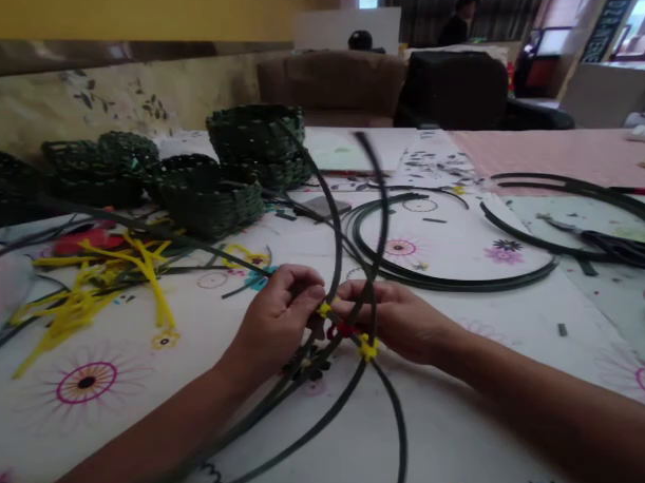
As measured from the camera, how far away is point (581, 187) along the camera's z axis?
677 millimetres

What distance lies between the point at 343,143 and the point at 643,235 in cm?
71.0

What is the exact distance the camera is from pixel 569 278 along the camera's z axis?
0.433m

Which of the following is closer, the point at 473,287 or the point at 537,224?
the point at 473,287

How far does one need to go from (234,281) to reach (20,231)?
1.449 ft

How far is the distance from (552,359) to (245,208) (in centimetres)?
47.2

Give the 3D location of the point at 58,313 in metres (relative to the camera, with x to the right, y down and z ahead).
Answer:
(-0.326, 0.119, 0.417)

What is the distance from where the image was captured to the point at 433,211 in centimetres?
60.8

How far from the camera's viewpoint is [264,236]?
1.836 feet

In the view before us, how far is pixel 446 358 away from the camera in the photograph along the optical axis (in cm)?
27.0

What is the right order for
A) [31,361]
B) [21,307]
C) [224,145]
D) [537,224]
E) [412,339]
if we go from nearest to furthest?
[412,339]
[31,361]
[21,307]
[537,224]
[224,145]

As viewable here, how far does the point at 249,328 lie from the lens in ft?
0.906

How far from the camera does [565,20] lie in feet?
14.271

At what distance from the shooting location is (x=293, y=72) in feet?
5.107

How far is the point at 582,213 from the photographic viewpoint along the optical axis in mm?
595

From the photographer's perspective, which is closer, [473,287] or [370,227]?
[473,287]

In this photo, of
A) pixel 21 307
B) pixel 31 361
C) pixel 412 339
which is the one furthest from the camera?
pixel 21 307

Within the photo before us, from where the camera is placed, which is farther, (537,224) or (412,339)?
(537,224)

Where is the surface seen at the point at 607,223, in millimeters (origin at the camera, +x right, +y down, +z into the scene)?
(497, -41, 559)

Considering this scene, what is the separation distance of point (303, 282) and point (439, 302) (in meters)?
0.185

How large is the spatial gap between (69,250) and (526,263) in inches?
27.62

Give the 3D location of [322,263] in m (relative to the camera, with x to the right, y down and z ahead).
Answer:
(0.001, 0.043, 0.492)

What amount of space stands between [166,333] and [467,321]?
344 mm
